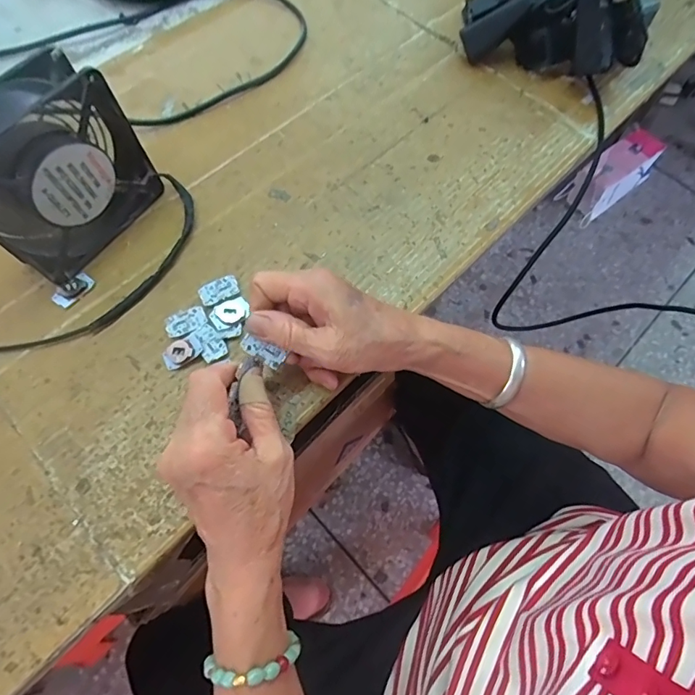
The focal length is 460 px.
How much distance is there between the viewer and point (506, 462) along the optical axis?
21.45 inches

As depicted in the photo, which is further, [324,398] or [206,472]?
[324,398]

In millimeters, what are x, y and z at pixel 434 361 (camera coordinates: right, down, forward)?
(62, 9, 319)

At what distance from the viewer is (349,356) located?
29.4cm

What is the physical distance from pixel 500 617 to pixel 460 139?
1.318ft

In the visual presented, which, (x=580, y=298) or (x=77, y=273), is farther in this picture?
(x=580, y=298)

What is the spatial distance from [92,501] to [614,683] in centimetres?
31.5

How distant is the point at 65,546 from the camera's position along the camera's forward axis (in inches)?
12.17

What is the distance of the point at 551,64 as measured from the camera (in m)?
0.46

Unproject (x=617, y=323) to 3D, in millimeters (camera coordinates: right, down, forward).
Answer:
(737, -66, 1199)

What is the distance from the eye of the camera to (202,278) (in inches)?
14.84

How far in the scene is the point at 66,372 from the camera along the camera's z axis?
0.35m

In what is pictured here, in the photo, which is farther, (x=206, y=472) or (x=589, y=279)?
(x=589, y=279)

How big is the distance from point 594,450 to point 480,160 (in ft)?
0.91

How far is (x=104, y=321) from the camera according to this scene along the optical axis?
0.37 meters

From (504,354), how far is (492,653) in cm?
19.9

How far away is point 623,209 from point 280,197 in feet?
4.41

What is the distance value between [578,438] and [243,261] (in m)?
0.30

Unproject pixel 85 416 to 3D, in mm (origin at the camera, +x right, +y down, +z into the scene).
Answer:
(-181, 47, 340)

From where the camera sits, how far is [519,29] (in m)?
0.45

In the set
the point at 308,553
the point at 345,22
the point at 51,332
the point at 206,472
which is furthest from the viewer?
the point at 308,553

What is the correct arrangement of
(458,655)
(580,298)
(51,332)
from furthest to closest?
(580,298), (51,332), (458,655)

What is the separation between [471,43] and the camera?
1.476 feet
